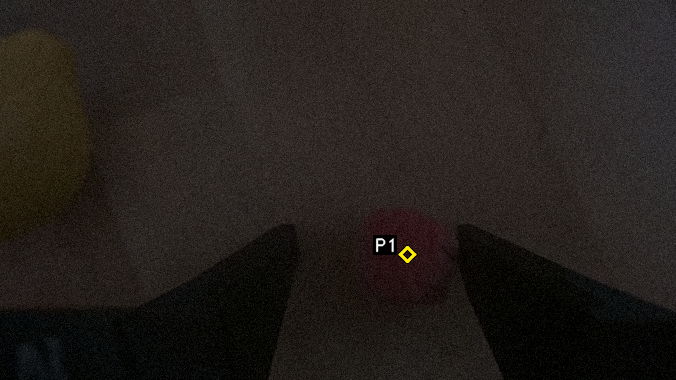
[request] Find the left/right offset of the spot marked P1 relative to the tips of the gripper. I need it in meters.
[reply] 0.009 m right
